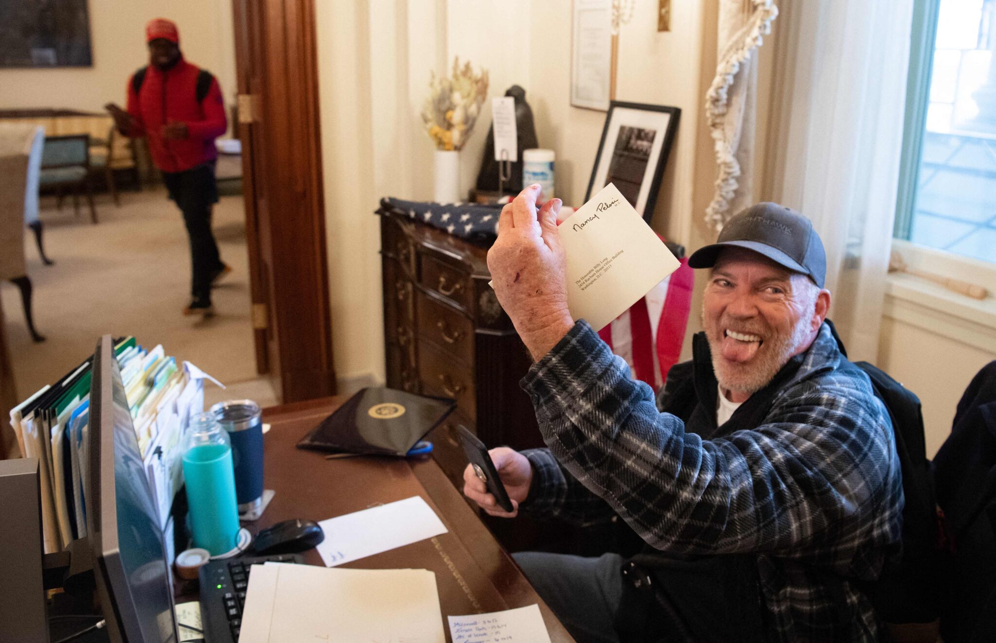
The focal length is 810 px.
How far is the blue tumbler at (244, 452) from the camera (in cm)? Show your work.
Endpoints: (227, 401), (258, 516)
Actual span ≈ 18.9 cm
Apparent span = √((258 - 227)² + (516 - 401)²) = 119 px
Depth = focal length · actual span / apparent span = 810 · 18.9 / 119 = 128.6 cm
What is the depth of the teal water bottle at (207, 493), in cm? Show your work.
Endpoints: (201, 412), (216, 556)
Actual span ≈ 20.8 cm
Apparent span = √((216 - 201)² + (556 - 412)²) = 145 px
Depth = focal length · actual span / apparent span = 810 · 20.8 / 145 = 116.2 cm
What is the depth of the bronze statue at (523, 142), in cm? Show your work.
Endpoints: (521, 86), (478, 190)
Actual span ≈ 40.8 cm
Apparent span = √((521 - 478)² + (190 - 86)²) = 113 px
Depth = focal length · actual span / apparent span = 810 · 40.8 / 113 = 292.5 cm
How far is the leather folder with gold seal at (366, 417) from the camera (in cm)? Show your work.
Endpoints: (297, 446), (454, 402)
Actual span ≈ 31.7 cm
Apparent span = √((454 - 297)² + (446 - 402)²) = 163 px
Depth = focal length · actual span / apparent span = 810 · 31.7 / 163 = 157.5 cm
